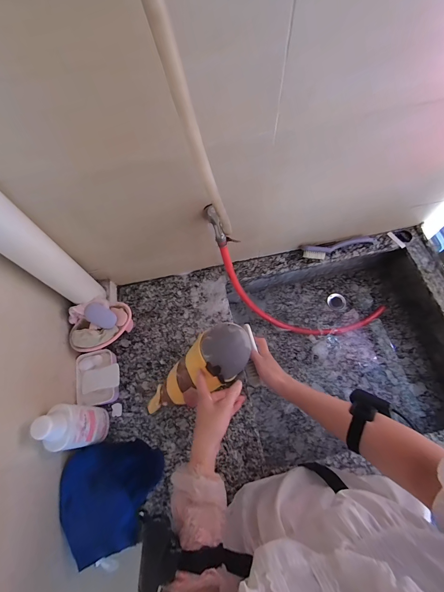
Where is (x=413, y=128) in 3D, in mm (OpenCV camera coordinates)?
(405, -355, 592)

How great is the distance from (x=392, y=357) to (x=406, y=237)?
1.195ft

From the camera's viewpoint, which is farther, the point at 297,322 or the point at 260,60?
the point at 297,322

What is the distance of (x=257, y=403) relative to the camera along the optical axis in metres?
0.81

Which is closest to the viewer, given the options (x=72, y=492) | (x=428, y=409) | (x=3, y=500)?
(x=3, y=500)

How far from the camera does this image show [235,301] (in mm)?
912

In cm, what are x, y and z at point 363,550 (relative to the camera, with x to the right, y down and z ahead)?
(14.4, 25.9, 28.6)

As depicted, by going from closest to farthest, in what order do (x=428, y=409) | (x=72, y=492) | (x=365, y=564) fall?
(x=365, y=564), (x=72, y=492), (x=428, y=409)

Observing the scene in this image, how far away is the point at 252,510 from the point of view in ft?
1.60

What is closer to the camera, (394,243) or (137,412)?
(137,412)

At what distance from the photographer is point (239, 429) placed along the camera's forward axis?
64.4cm

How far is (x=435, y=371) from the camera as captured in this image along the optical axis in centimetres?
84.6

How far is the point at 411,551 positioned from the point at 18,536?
0.54 meters

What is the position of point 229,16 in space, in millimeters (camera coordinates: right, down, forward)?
(10, -349, 349)

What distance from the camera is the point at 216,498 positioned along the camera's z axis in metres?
0.40

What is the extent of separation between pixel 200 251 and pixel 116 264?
217 mm

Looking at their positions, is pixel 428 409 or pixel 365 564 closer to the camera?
pixel 365 564

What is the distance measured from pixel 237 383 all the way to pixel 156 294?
392mm

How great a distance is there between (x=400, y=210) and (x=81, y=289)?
2.830 ft

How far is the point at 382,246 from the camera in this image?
83.4cm

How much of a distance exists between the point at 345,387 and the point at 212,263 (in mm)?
532

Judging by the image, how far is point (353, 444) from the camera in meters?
0.47

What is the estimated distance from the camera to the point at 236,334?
1.902 feet
